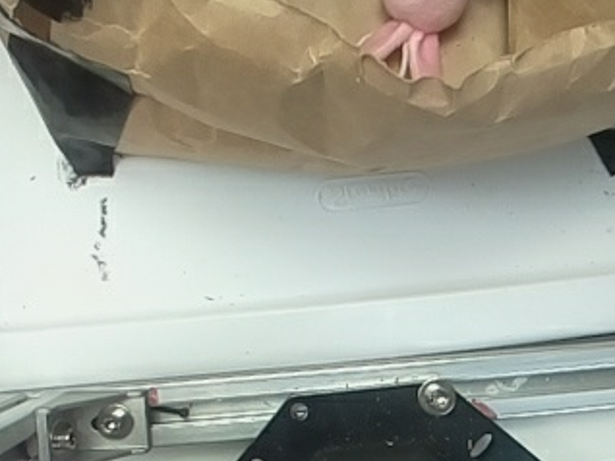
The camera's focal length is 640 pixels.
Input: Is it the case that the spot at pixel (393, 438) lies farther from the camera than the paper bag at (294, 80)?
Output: Yep.
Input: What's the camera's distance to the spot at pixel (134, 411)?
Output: Estimated at 27.5 cm.
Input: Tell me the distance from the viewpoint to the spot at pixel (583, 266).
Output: Roughly 28.1 cm from the viewpoint.
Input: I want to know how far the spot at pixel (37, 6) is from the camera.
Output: The depth is 17.4 cm.
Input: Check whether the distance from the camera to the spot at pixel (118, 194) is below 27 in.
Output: Yep.
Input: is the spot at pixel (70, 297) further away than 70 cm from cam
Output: Nope.
